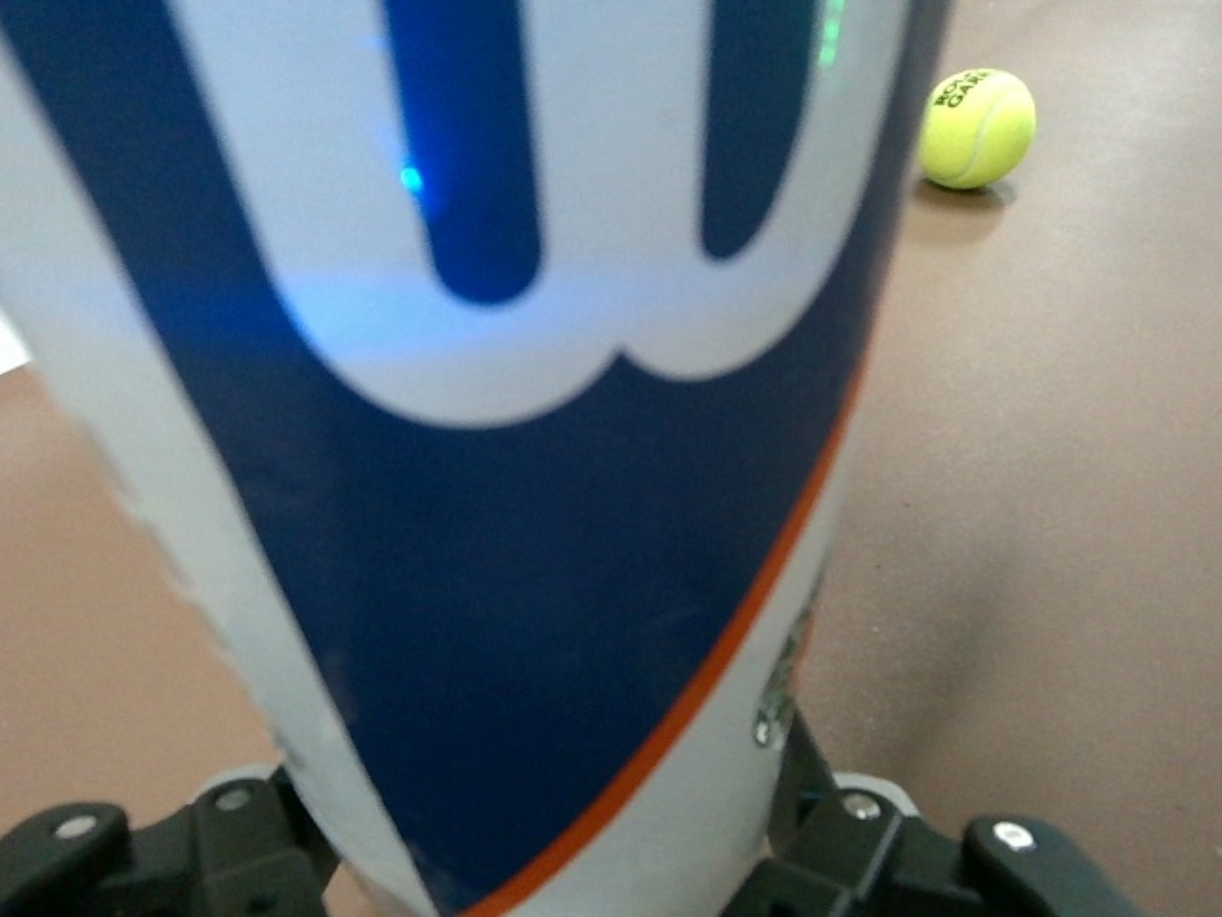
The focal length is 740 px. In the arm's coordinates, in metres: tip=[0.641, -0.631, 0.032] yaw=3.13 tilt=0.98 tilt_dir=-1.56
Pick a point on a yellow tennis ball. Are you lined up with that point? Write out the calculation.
Yellow tennis ball: at (978, 132)
Where the gripper would land, going straight down: (581, 812)
Error right in the picture: about 0.223 m
Error up in the picture: about 0.360 m
Picture right, in the arm's axes = (cos(yaw), sin(yaw)) = (cos(3.13), sin(3.13)) = (-1.000, 0.012)
Picture up, in the arm's axes = (-sin(yaw), cos(yaw)) = (-0.012, -1.000)
Move = error right * picture right + error up * picture up = 0.223 * (-1.000, 0.012) + 0.360 * (-0.012, -1.000) = (-0.227, -0.357) m
New position = tip + move = (0.641, -0.631) + (-0.227, -0.357) = (0.414, -0.988) m
Length of the move = sqrt((-0.227)^2 + (-0.357)^2) = 0.423 m
Lined up (within 0.02 m)? 0.423 >= 0.02, so no
